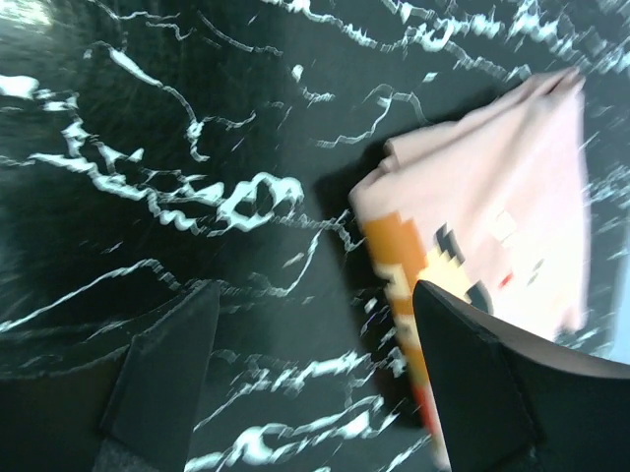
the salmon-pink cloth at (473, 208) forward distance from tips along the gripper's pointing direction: 0.078 meters.
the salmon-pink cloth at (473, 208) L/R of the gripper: Right.
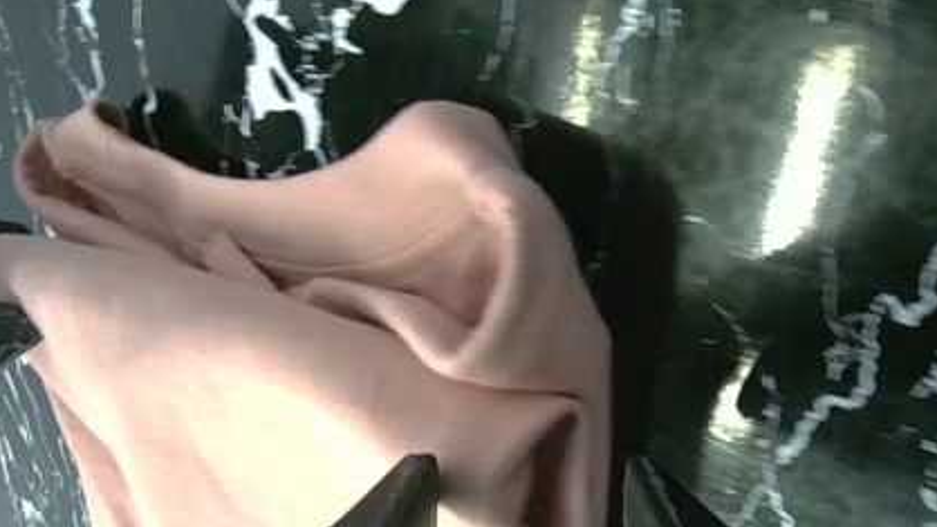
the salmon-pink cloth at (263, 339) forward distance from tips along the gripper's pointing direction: 0.040 meters.
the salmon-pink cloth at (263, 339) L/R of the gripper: Left.
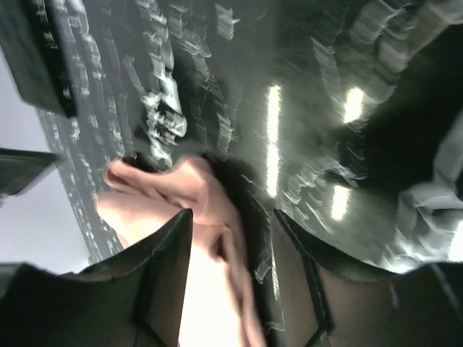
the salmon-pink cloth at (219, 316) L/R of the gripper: Left.
